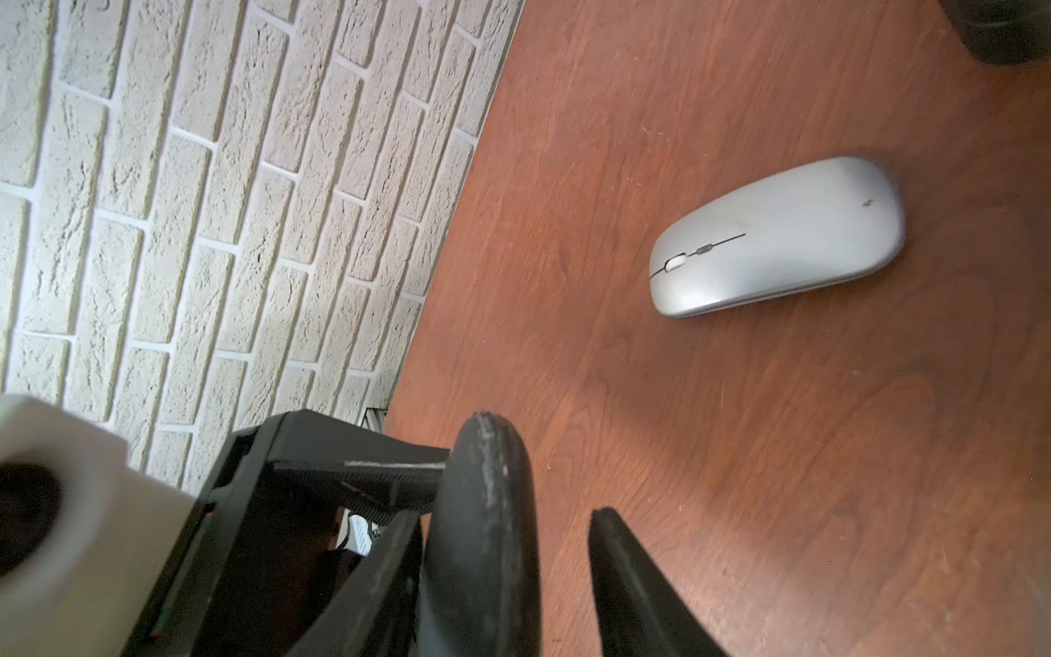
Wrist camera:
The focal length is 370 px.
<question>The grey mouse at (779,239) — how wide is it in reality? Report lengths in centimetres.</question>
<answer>Around 5.9 cm across.</answer>
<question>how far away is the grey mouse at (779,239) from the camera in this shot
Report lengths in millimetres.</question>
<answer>Looks like 189 mm.</answer>
